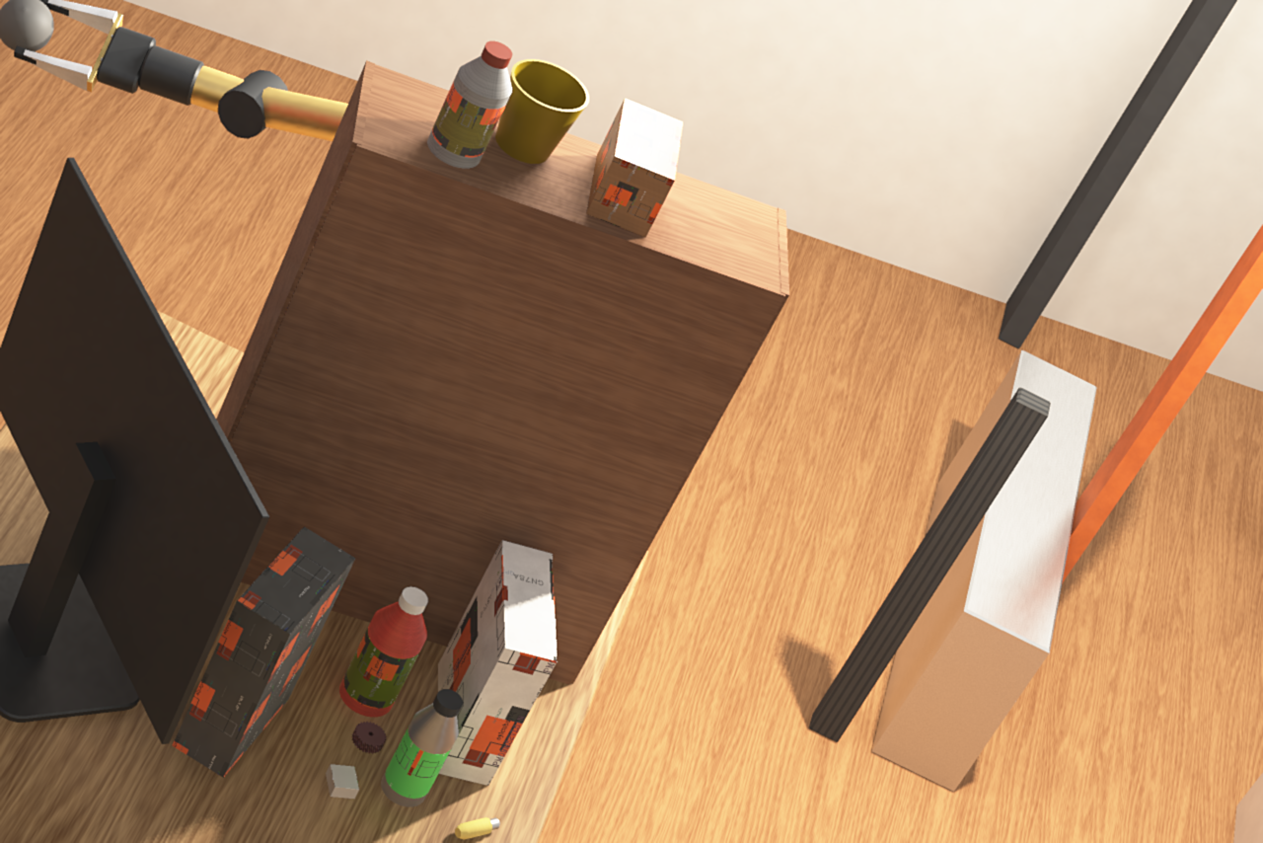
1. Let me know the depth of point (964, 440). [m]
The camera is 5.77m from point (964, 440).
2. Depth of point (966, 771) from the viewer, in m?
Roughly 4.93m from the viewpoint.
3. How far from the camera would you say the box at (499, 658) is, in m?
It's roughly 3.20m from the lens.
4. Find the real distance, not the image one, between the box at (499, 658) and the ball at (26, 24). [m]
Around 0.95m, point to point.
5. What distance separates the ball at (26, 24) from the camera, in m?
Maybe 3.44m.
